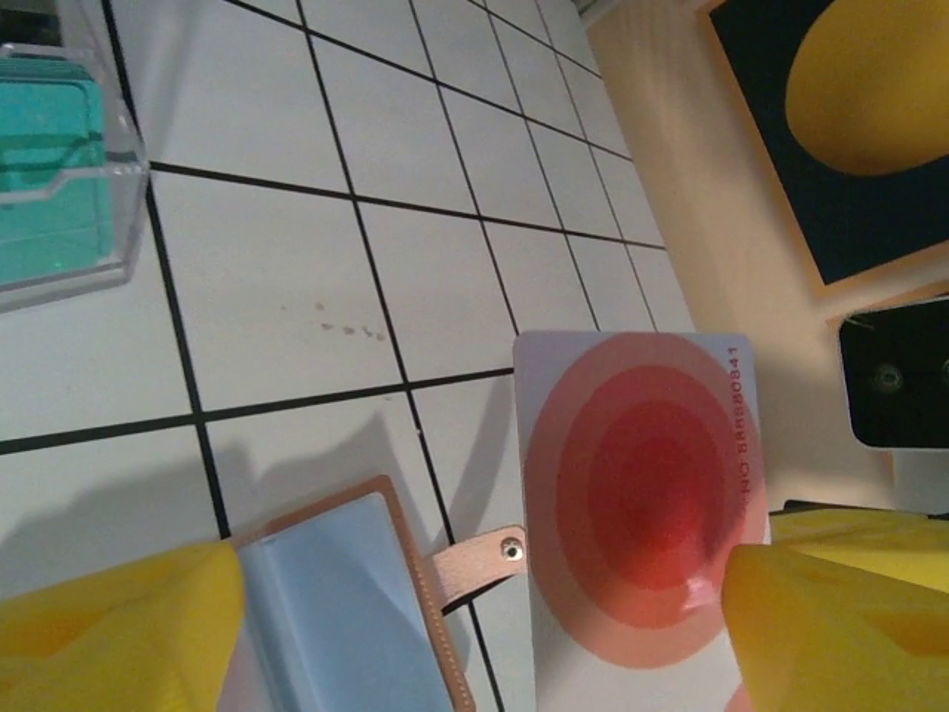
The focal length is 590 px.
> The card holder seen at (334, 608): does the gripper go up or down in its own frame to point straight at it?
down
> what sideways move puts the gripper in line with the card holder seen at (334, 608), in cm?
5.1 centimetres to the left
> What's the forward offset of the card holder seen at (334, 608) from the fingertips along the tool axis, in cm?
7.8 centimetres
